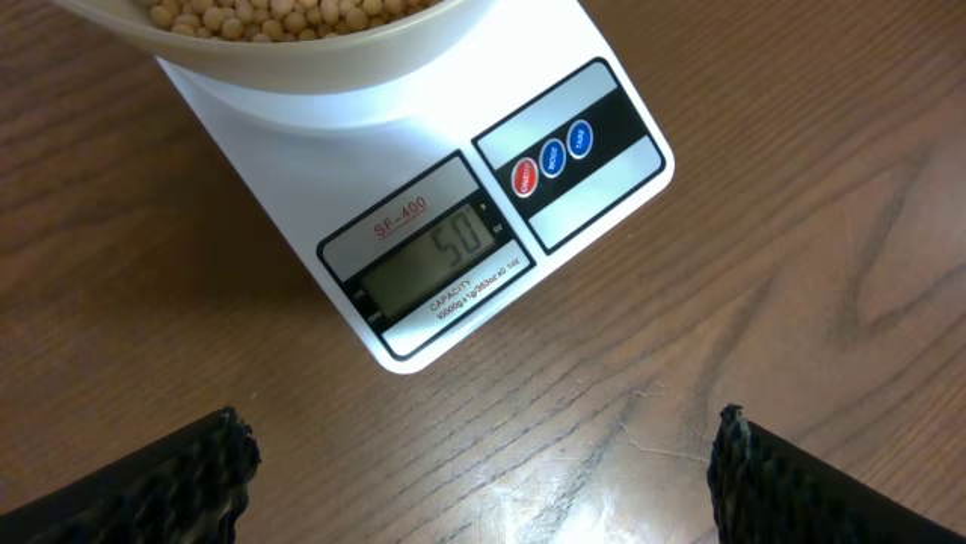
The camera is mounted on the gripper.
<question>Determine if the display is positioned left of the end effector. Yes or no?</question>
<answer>Yes</answer>
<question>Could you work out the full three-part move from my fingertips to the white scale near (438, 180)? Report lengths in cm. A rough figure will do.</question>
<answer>Looks like 2cm to the left, 2cm up and 12cm forward.</answer>
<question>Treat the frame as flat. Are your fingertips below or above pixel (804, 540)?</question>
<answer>In the frame, the fingertips are above pixel (804, 540).</answer>
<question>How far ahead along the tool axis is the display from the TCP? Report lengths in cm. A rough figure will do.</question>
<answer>That'd be 11cm.</answer>
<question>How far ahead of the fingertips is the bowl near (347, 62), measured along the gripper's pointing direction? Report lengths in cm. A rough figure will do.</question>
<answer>5cm forward.</answer>
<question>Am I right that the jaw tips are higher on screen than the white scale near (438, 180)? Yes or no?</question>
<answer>No.</answer>
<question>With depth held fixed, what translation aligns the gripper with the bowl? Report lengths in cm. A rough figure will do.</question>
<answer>I'd say 3cm to the left and 7cm up.</answer>
